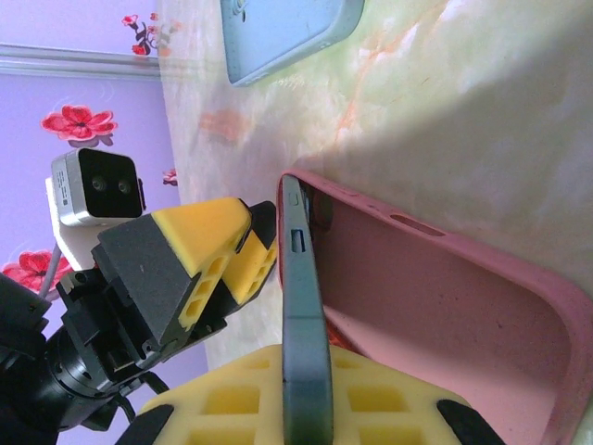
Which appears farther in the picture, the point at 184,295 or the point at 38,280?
the point at 38,280

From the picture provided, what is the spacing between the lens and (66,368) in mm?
204

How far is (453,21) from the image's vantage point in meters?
0.10

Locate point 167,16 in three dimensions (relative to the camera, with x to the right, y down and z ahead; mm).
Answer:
(-187, -294, 508)

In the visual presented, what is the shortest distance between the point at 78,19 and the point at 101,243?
2.019 feet

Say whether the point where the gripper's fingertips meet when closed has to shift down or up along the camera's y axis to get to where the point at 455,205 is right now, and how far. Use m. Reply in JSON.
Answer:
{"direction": "up", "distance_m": 0.042}

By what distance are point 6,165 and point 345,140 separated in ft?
2.21

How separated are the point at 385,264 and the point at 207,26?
0.969ft

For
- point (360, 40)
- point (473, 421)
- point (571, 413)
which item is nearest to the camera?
point (473, 421)

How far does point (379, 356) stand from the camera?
14.9cm

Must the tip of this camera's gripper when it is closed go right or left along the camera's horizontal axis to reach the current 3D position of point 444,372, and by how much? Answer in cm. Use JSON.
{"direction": "right", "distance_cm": 4.6}

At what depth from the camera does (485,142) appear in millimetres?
96

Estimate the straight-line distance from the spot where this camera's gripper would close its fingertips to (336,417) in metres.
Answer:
0.03

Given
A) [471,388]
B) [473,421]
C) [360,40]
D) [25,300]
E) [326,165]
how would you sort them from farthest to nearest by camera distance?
[25,300] > [326,165] > [360,40] > [471,388] > [473,421]

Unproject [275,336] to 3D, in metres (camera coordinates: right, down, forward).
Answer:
(-0.017, 0.081, 0.259)

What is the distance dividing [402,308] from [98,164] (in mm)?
184

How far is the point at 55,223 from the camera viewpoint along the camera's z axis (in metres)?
0.20

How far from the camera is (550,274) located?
8.4 centimetres

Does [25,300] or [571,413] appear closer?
[571,413]

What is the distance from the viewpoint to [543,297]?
8.0 cm

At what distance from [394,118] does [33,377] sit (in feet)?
0.80

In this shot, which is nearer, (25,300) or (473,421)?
(473,421)

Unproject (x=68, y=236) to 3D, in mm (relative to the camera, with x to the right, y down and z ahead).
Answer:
(-130, 8, 201)

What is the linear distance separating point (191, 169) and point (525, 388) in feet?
1.44

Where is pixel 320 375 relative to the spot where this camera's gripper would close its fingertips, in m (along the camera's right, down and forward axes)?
(0.002, -0.011, -0.032)

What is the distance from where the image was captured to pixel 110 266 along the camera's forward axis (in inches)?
6.76

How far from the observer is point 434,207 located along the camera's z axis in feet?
0.38
